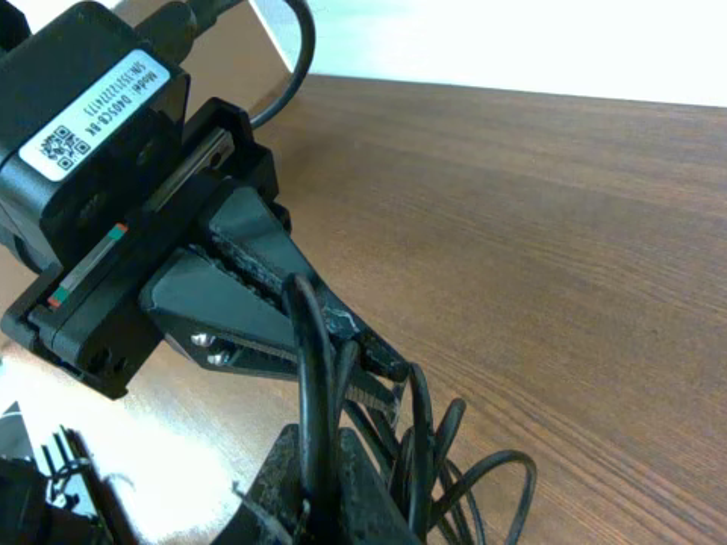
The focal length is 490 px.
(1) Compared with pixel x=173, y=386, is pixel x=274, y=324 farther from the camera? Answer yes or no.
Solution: no
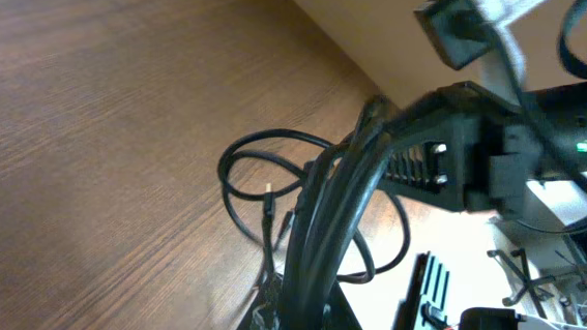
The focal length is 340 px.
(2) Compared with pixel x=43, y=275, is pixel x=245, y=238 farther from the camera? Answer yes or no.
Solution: yes
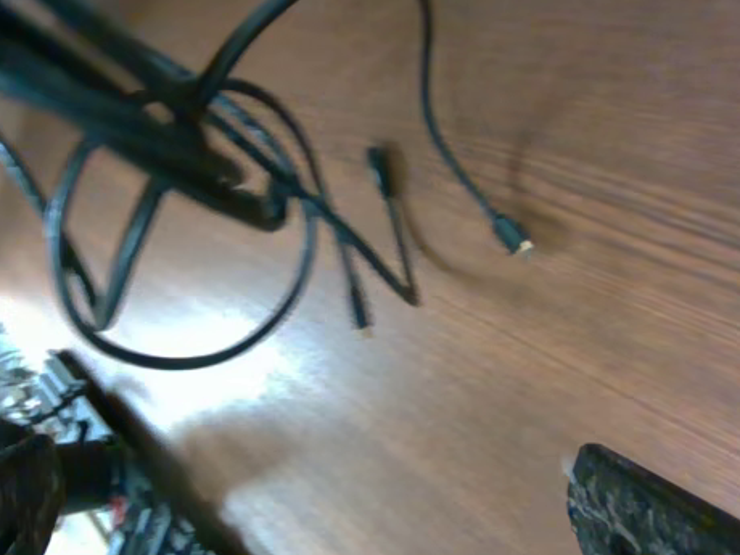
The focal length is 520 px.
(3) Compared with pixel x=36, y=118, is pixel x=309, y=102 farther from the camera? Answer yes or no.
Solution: no
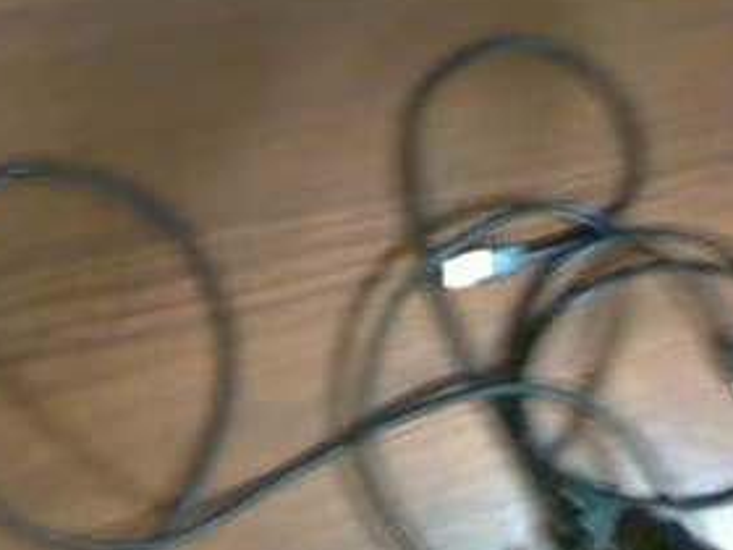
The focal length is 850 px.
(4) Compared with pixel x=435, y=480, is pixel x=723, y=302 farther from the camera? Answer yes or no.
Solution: yes
